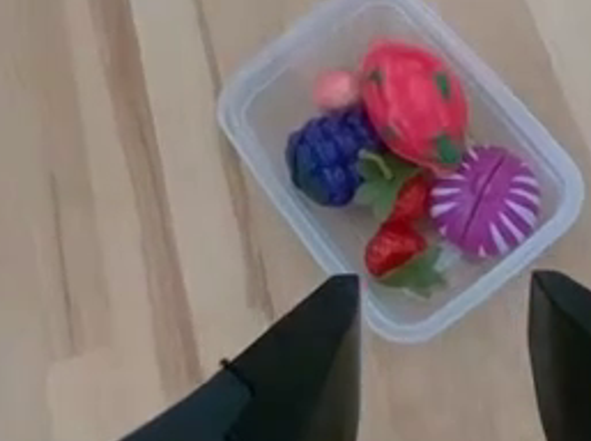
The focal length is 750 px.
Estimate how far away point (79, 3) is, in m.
0.492
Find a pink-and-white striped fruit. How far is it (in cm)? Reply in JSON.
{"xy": [488, 194], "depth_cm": 35.4}
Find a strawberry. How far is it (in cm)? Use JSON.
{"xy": [401, 256], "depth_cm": 37.0}
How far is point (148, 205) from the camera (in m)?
0.438
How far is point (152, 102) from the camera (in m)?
0.458
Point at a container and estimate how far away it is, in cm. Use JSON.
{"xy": [375, 10], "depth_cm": 39.9}
